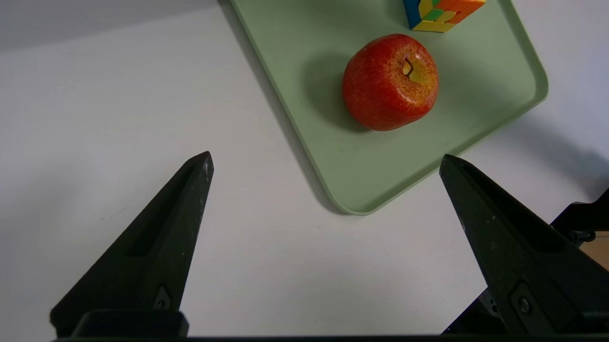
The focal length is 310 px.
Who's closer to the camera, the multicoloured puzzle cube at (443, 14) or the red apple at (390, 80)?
the red apple
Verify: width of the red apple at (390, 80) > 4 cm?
yes
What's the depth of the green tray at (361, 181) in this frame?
It's roughly 11.3 in from the lens.
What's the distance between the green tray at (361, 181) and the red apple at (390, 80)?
Around 3.8 in.
